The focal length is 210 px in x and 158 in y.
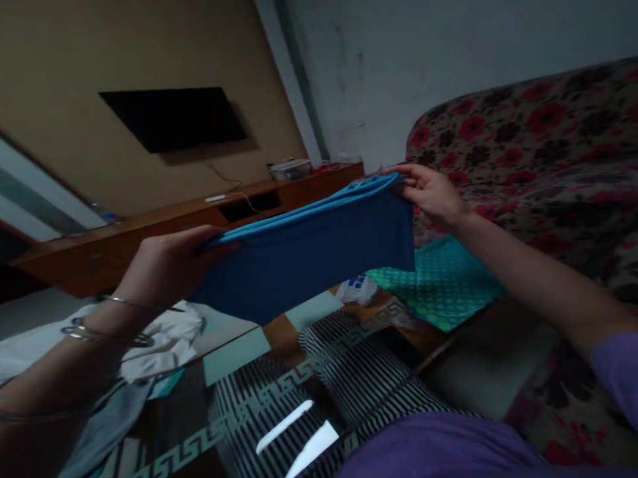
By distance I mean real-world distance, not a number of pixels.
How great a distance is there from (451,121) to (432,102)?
0.52m

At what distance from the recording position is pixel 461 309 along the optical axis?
0.36 meters

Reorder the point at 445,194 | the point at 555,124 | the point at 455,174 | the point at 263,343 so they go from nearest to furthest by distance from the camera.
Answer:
the point at 445,194, the point at 263,343, the point at 555,124, the point at 455,174

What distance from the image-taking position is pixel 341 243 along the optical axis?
11.67 inches

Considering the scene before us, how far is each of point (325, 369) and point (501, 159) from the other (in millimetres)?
1408

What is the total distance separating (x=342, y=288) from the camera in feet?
2.68

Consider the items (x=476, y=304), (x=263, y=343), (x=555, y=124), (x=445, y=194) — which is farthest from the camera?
(x=555, y=124)

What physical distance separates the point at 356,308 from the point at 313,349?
1.090 feet

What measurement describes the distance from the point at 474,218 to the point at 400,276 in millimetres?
312

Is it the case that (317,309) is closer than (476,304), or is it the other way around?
(476,304)

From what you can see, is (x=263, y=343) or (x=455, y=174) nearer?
(x=263, y=343)

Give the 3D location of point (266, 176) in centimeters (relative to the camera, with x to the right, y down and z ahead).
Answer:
(-47.8, -78.3, 209.1)

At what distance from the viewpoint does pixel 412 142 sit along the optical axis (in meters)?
1.37

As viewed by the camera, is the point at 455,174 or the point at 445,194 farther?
the point at 455,174

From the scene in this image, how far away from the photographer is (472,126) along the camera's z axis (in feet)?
3.36

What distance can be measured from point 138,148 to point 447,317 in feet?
7.10

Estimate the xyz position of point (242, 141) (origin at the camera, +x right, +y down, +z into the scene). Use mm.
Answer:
(-647, -1121, 1967)

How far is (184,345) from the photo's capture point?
0.47 metres

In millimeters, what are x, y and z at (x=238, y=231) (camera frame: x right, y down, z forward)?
(-83, -10, 236)

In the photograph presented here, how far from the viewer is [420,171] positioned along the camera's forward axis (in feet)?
0.85

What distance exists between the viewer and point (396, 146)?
1.78 meters

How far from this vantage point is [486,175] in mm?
1048

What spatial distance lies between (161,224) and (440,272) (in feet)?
5.36
